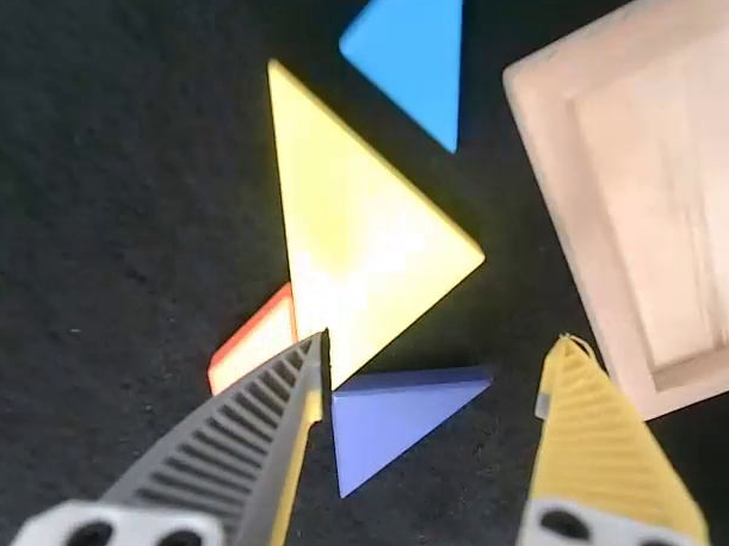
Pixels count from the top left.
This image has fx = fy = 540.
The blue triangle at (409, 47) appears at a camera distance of 10.8 centimeters.
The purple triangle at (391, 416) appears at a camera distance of 15.7 centimeters.
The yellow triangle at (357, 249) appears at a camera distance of 13.2 centimeters.
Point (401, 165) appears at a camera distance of 12.6 centimeters.
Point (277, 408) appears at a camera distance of 10.2 centimeters.
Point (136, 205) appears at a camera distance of 12.6 centimeters.
